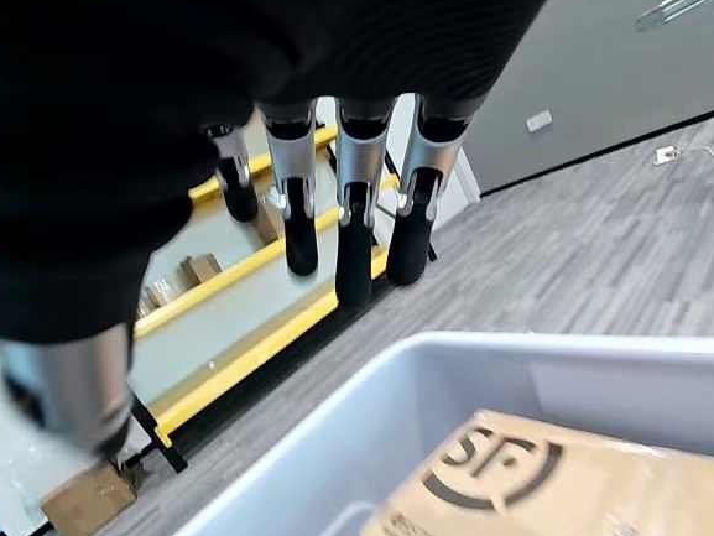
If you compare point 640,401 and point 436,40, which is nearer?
point 436,40

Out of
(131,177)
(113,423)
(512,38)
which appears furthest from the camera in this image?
(113,423)

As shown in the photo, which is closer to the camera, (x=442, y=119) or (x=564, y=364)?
(x=442, y=119)

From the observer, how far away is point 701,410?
177 mm

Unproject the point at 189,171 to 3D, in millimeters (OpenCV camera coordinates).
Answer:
(-26, -15, 60)

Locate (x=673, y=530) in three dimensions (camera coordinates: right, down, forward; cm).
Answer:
(11.3, 9.4, 14.4)

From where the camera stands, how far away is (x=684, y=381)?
0.582 feet

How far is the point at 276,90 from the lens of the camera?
0.068 m

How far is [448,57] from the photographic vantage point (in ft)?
0.244

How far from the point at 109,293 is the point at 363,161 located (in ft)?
0.304

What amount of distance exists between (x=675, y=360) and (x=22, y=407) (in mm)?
237

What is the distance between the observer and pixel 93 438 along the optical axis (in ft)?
0.348

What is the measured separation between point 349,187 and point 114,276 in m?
0.094

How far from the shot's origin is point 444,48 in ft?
0.237

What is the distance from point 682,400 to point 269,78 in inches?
8.51

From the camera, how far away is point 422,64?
7.5 cm

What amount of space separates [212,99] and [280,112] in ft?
0.203

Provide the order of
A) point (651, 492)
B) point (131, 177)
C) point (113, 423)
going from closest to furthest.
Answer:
1. point (131, 177)
2. point (113, 423)
3. point (651, 492)

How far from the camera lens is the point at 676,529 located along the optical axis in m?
0.144

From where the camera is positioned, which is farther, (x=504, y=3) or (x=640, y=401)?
(x=640, y=401)

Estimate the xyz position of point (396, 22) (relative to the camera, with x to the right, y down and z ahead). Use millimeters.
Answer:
(6, -39, 65)

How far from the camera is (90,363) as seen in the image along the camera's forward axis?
0.296 ft

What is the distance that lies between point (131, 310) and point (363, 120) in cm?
8.6
